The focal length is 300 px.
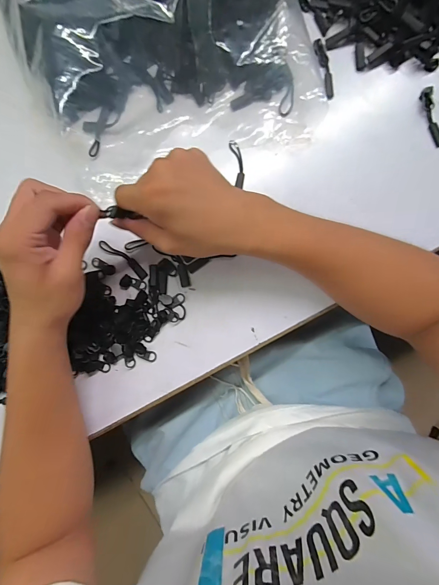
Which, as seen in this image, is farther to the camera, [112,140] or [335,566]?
[112,140]

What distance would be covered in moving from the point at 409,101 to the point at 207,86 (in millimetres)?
211

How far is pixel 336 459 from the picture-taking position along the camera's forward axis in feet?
0.849

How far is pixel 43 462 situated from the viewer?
0.262 meters

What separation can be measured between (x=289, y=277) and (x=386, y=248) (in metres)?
0.092

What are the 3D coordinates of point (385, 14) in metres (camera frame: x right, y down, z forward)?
(0.165, -0.276, 0.300)

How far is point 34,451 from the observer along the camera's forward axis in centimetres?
25.8

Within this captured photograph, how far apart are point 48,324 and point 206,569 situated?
230mm

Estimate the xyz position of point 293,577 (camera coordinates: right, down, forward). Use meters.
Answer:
(0.050, 0.194, 0.206)

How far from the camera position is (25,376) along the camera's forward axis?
0.246 metres

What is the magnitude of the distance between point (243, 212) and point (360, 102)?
0.209 metres

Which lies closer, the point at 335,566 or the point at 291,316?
the point at 335,566

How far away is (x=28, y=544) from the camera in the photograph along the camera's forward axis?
24.9 cm

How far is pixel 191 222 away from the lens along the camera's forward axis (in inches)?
8.65

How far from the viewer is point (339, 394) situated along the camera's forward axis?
386mm

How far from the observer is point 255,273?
31.6 cm

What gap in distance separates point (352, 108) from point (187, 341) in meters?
0.299

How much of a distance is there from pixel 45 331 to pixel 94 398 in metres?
0.113

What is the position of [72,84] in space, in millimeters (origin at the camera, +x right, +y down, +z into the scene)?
(-116, -163, 238)

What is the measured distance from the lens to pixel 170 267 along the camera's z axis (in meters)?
0.317

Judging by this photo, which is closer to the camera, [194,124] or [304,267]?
[304,267]
